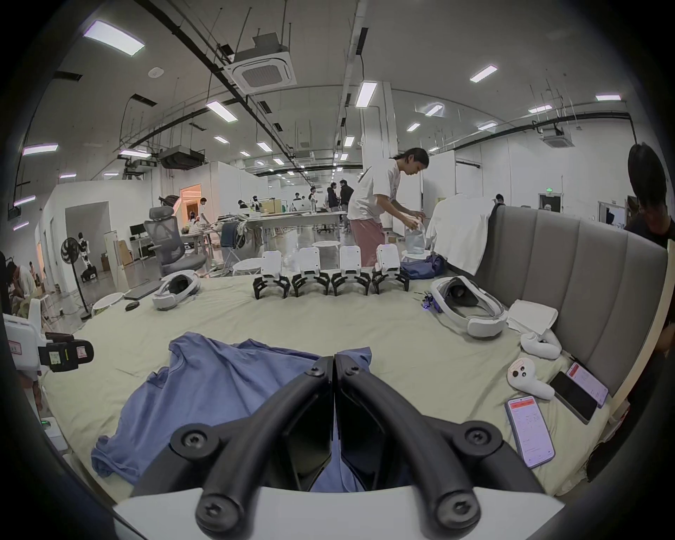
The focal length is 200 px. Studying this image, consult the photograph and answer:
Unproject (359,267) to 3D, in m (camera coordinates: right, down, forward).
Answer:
(0.087, -0.013, 0.795)

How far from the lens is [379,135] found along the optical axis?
204.61 inches

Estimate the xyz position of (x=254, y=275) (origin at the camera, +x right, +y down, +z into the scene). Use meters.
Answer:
(-0.482, 0.031, 1.082)

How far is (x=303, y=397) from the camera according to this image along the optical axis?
69 mm

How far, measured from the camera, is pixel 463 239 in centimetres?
68.7

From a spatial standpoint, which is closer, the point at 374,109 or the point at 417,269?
the point at 417,269

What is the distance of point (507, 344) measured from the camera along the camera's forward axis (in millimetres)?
388

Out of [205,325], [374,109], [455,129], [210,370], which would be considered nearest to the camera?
[210,370]

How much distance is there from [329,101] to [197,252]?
21.050 feet

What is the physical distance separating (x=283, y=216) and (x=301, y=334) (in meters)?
2.099

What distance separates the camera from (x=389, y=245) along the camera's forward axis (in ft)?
2.778

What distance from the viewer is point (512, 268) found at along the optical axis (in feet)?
1.695

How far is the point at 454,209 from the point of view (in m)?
0.792

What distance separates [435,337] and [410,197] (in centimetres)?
406.9

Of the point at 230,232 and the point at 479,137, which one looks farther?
the point at 479,137

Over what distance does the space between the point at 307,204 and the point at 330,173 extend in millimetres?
4783

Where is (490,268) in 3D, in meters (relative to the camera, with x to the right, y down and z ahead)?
(0.592, -0.006, 0.631)

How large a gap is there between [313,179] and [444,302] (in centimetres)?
780.3

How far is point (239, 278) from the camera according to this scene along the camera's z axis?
1049mm

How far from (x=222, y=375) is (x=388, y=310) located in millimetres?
529

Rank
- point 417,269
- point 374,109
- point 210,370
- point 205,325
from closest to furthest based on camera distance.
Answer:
1. point 210,370
2. point 205,325
3. point 417,269
4. point 374,109

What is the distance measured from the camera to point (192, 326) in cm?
56.5

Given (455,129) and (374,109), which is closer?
(374,109)
